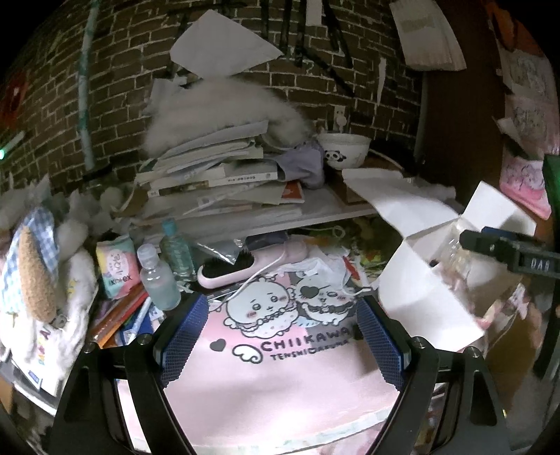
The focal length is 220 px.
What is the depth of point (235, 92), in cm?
39.5
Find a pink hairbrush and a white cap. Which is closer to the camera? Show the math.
Pink hairbrush: pixel (216, 274), depth ≈ 32.2 cm
White cap: pixel (146, 253), depth ≈ 23.8 cm
Depths: 23.8 < 32.2
Closer: white cap
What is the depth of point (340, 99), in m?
0.567
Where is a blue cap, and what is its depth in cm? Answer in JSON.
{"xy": [170, 228], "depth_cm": 28.5}
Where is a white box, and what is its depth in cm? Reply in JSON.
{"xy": [415, 297], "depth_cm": 18.7}
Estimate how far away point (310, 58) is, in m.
0.479
